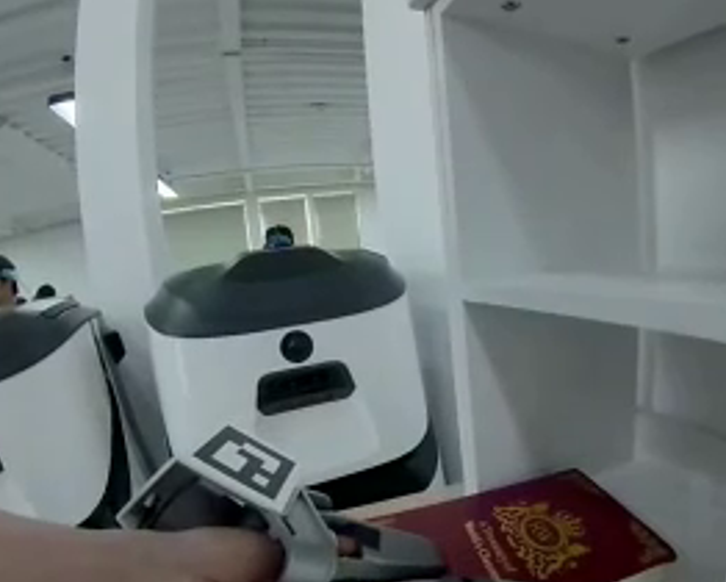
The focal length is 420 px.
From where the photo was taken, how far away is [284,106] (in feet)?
11.744

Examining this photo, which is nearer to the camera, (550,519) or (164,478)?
(164,478)

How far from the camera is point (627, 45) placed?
344mm

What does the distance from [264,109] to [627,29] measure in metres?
3.661

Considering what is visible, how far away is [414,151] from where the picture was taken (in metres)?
1.093

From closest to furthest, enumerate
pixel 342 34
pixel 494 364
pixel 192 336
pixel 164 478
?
pixel 164 478 → pixel 494 364 → pixel 192 336 → pixel 342 34

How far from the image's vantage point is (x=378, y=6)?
49.92 inches

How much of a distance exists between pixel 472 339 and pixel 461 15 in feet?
0.895

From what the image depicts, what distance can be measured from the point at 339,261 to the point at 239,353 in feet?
0.755

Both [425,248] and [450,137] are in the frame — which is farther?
[425,248]

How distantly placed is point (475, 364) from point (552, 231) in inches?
5.70

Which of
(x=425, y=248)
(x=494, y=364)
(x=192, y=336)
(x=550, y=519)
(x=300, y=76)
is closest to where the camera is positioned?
(x=550, y=519)

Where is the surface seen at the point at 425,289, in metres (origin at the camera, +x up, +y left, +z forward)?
(0.006, -0.160, 1.102)

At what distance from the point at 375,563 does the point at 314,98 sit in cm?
374.1

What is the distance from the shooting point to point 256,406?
690 mm

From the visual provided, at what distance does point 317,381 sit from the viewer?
2.350ft

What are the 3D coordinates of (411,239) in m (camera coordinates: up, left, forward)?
(0.144, -0.131, 1.183)

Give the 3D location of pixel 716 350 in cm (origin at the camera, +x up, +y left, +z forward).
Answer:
(-4.6, -35.0, 32.4)

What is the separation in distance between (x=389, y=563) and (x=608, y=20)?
0.461m

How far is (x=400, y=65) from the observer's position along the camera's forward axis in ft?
3.633

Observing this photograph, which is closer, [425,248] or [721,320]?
[721,320]

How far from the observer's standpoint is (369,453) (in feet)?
2.395

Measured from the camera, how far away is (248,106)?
3.501 m
